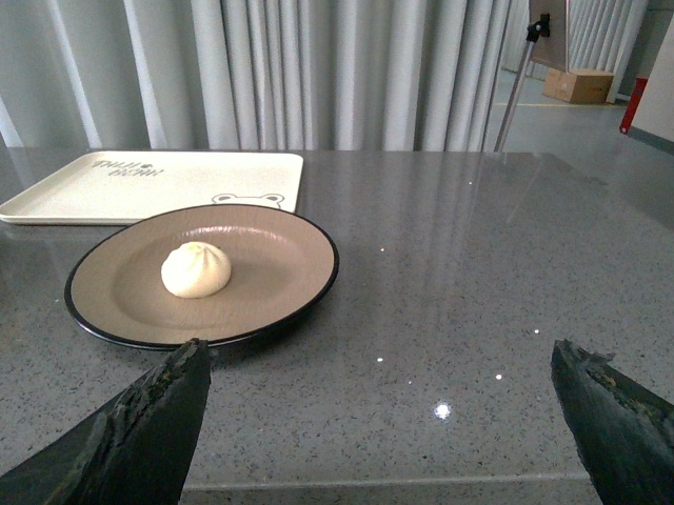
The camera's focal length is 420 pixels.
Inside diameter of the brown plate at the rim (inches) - 8.2 inches
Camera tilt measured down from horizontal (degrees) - 30 degrees
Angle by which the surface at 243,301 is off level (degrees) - 11 degrees
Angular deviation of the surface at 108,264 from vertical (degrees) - 58 degrees
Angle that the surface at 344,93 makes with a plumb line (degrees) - 2 degrees
